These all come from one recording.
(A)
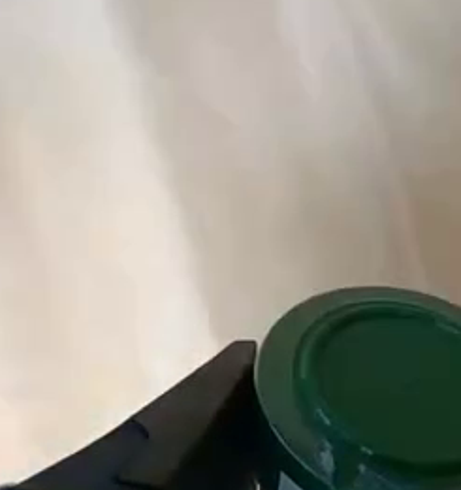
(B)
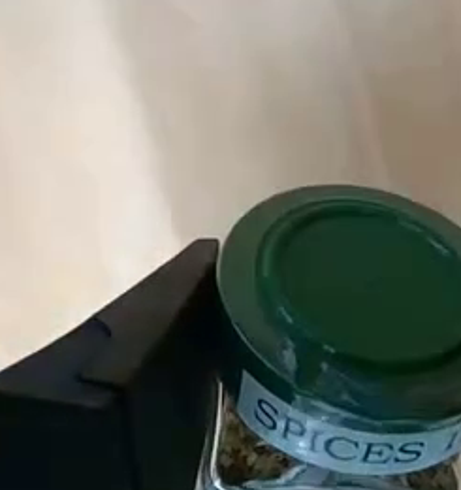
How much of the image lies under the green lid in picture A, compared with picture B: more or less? less
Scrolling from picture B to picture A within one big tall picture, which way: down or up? up
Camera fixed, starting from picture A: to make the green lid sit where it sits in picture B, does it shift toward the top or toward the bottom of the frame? toward the top
